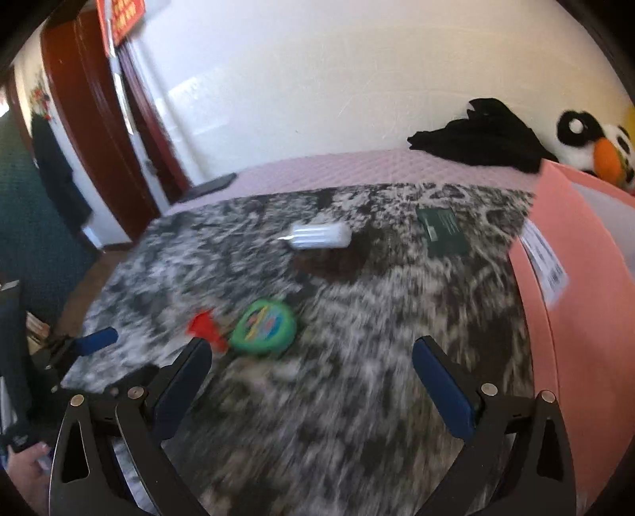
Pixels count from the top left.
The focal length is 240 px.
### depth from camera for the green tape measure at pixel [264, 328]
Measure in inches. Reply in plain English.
The green tape measure at pixel [264, 328] appears at a camera distance of 8.9 in.

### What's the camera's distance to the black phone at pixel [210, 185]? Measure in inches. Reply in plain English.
The black phone at pixel [210, 185] is at a depth of 23.0 in.

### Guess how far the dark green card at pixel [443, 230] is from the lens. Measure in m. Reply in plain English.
From the viewpoint of this photo, the dark green card at pixel [443, 230] is 0.273 m away.

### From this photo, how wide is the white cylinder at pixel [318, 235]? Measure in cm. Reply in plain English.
A gripper closing on the white cylinder at pixel [318, 235] needs an opening of about 3.0 cm.

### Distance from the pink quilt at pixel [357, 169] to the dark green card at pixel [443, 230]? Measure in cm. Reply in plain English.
The estimated distance from the pink quilt at pixel [357, 169] to the dark green card at pixel [443, 230] is 22.8 cm.

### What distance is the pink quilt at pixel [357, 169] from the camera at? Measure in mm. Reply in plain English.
The range from the camera to the pink quilt at pixel [357, 169] is 432 mm.

